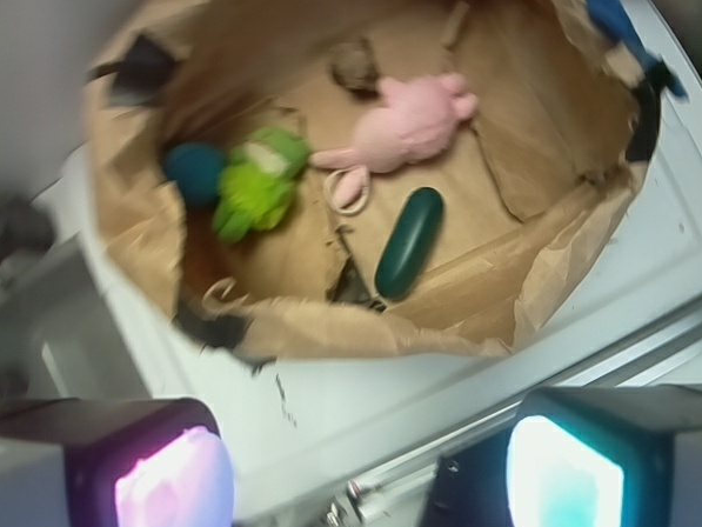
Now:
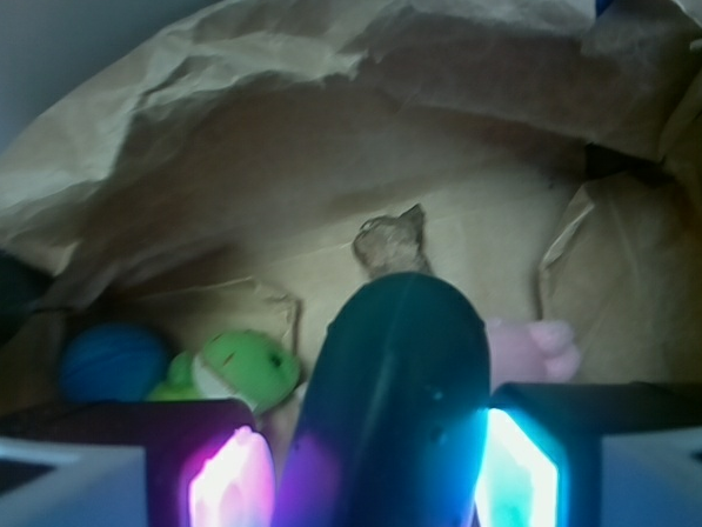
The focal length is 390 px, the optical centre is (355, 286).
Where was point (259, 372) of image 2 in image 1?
[286, 142]
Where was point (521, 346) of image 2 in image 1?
[434, 87]
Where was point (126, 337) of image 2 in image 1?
[201, 144]
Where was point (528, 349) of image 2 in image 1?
[439, 91]
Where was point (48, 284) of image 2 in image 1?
[178, 65]
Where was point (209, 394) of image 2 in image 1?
[260, 159]
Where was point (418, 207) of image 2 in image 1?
[364, 36]
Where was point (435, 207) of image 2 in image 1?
[377, 40]
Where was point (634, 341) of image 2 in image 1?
[519, 96]
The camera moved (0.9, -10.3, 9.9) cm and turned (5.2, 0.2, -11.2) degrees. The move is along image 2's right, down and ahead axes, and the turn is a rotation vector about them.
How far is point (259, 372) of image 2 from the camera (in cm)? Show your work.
Match in image 1: (286, 142)
Lens distortion: small
Corrected for the turn = (286, 142) rotated by (-5.2, -0.2, 11.2) degrees = (312, 170)
Shift in y = 170 - 372 = -202 px
Pixels from centre = 170 - 286 = -116 px
Depth = (focal length * move down - pixels from centre * move ahead) / shift = (390 * (-10.3) - (-116) * 9.9) / (-202) = (-4017 - (-1148.4)) / (-202) = -2868.6 / (-202) = 14.2 cm
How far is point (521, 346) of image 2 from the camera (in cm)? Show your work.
Match in image 1: (434, 87)
Lens distortion: small
Corrected for the turn = (434, 87) rotated by (-5.2, -0.2, 11.2) degrees = (462, 148)
Shift in y = 148 - 346 = -198 px
Pixels from centre = 148 - 286 = -138 px
Depth = (focal length * move down - pixels from centre * move ahead) / shift = (390 * (-10.3) - (-138) * 9.9) / (-198) = (-4017 - (-1366.2)) / (-198) = -2650.8 / (-198) = 13.4 cm
